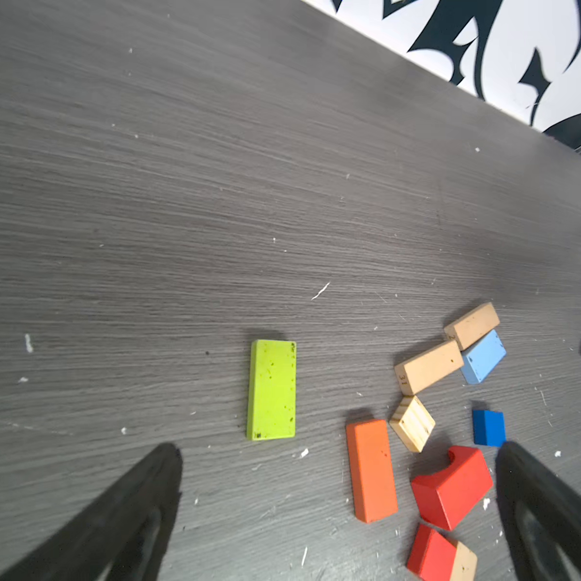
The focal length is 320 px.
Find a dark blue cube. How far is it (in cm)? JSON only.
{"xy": [488, 420], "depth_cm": 31.4}
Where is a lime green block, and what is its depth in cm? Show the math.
Pixel: (272, 386)
Endpoints: (249, 390), (295, 390)
Size in pixels = 295 - 249 = 46 px
Physical size ≈ 3.2 cm
Distance = focal length × physical size / size in pixels = 320 × 3.2 / 46 = 22.3 cm
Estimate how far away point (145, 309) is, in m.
0.21
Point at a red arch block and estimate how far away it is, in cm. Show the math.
Pixel: (446, 493)
Endpoints: (420, 515), (484, 459)
Size in pixels = √((484 - 420)² + (515 - 459)²) = 85 px
Physical size ≈ 6.8 cm
Distance = focal length × physical size / size in pixels = 320 × 6.8 / 85 = 25.6 cm
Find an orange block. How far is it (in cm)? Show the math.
Pixel: (369, 444)
Endpoints: (351, 473), (392, 468)
Size in pixels = √((392 - 351)² + (473 - 468)²) = 41 px
Physical size ≈ 3.2 cm
Distance = focal length × physical size / size in pixels = 320 × 3.2 / 41 = 25.0 cm
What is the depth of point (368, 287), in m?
0.31
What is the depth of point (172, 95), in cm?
26.4
